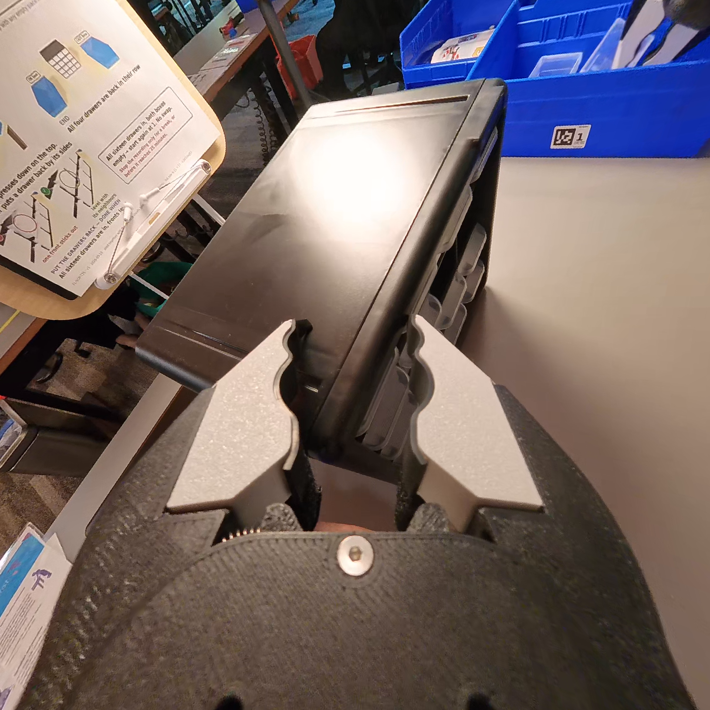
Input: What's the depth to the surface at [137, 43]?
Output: Looks like 0.332 m.
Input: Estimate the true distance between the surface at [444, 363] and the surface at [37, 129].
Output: roughly 0.453 m
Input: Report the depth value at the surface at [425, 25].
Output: 0.665 m from the camera.
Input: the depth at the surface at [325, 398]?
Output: It's roughly 0.132 m from the lens.
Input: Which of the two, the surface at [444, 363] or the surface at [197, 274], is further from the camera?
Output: Probably the surface at [197, 274].
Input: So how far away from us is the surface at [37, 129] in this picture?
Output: I'd say 0.293 m.
